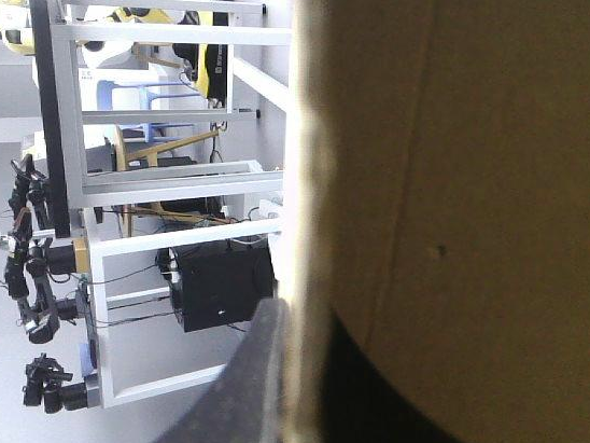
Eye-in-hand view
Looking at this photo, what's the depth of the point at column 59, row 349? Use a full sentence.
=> Seen from the camera, the point at column 59, row 349 lies at a depth of 7.8 feet.
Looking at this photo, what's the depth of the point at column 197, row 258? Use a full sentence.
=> Seen from the camera, the point at column 197, row 258 lies at a depth of 6.9 feet.
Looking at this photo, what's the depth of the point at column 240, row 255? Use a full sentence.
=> Seen from the camera, the point at column 240, row 255 lies at a depth of 7.1 feet.
